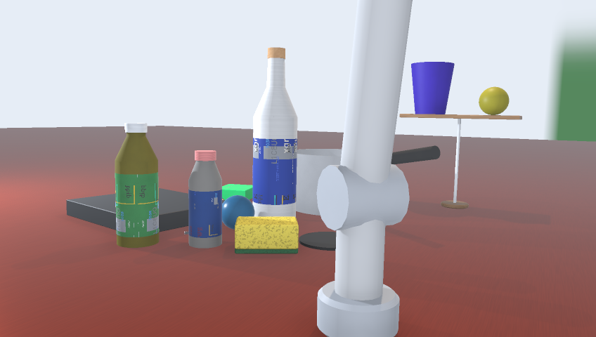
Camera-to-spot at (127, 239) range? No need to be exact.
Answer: Roughly 26 inches.
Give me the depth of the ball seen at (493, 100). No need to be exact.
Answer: Depth: 36 inches.
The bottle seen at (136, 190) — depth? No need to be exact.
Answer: Depth: 26 inches.
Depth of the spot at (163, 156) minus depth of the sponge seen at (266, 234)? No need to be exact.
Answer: It's 55 inches farther away.
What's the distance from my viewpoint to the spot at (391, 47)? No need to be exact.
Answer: Its depth is about 14 inches.
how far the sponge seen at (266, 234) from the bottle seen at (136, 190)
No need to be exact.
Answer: Around 8 inches.
